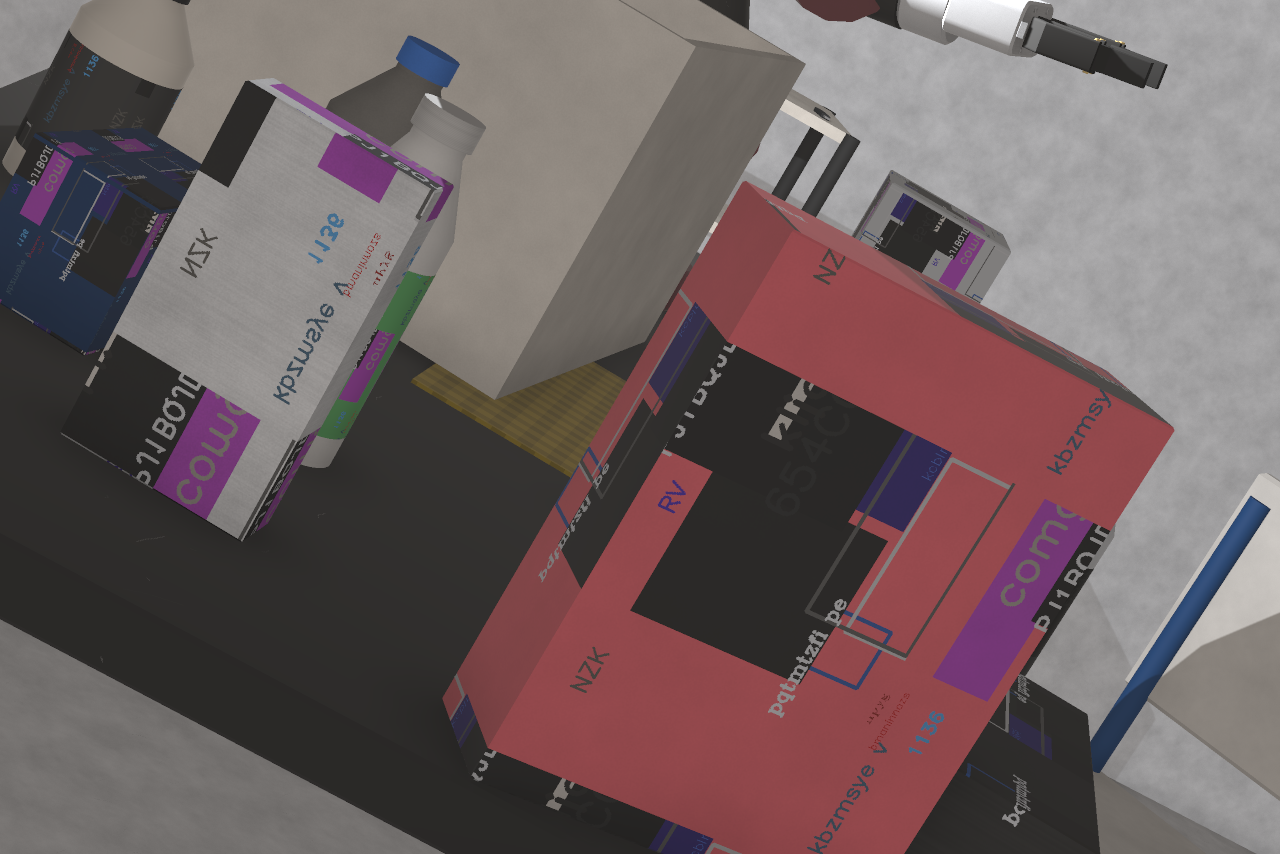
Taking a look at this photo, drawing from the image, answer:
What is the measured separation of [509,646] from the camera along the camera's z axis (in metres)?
0.891

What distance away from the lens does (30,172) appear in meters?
1.061

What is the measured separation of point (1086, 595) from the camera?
4.690m

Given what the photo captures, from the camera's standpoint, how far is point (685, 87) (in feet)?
4.445

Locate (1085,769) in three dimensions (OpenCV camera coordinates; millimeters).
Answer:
(184, 142, 1034)

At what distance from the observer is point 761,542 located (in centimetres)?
86.7

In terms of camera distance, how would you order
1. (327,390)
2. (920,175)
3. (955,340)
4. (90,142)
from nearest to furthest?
(955,340) < (327,390) < (90,142) < (920,175)

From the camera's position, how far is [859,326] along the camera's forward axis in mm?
845

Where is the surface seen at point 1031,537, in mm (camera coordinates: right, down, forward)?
(140, 39, 892)

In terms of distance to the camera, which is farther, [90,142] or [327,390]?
[90,142]

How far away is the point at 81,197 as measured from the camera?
3.473 feet

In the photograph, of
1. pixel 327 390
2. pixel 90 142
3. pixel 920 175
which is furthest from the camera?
pixel 920 175

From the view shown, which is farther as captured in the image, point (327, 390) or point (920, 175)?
point (920, 175)

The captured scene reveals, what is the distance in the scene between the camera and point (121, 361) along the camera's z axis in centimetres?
96.0

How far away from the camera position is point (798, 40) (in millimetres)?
4361

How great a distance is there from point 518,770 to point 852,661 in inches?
4.92

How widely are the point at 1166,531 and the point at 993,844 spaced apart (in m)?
3.821

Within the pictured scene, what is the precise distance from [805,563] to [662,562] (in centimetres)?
5.2

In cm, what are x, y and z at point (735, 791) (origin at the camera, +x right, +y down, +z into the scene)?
(3.4, 13.1, 90.2)

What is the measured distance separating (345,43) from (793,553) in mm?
589

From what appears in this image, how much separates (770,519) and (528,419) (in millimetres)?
513

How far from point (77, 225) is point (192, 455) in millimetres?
153
